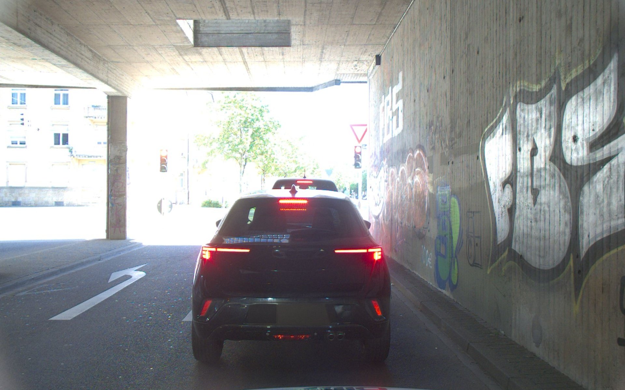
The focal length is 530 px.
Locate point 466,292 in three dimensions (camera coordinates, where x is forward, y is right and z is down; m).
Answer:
(6.77, 1.93, 1.24)

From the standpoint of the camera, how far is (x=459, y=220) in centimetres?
714

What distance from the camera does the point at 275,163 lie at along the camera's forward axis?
7050 centimetres

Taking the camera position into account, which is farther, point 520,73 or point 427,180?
point 427,180

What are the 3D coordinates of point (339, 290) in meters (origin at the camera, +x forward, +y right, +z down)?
(4.32, 0.18, 0.77)

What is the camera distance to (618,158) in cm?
361

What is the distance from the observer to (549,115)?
182 inches

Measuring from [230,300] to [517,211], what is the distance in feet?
9.87

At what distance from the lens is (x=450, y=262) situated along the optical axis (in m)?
7.45

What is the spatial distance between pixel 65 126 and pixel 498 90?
48326 mm

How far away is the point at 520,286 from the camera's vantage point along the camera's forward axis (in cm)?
523

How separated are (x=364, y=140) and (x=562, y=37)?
14988 millimetres

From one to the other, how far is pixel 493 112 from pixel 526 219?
146 cm

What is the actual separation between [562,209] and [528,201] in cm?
63

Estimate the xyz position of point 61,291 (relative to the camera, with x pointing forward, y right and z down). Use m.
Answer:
(7.93, -3.87, 1.43)

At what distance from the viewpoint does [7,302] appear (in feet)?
23.5

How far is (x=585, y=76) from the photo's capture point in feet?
13.3

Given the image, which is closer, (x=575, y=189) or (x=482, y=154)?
(x=575, y=189)

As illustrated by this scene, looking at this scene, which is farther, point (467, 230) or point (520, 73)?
point (467, 230)

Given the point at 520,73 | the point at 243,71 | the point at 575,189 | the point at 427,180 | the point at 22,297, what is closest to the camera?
the point at 575,189

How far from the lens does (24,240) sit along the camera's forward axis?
16692 mm

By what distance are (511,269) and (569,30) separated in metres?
2.34

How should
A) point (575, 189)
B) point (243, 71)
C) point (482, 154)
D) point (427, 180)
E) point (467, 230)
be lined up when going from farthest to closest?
point (243, 71)
point (427, 180)
point (467, 230)
point (482, 154)
point (575, 189)
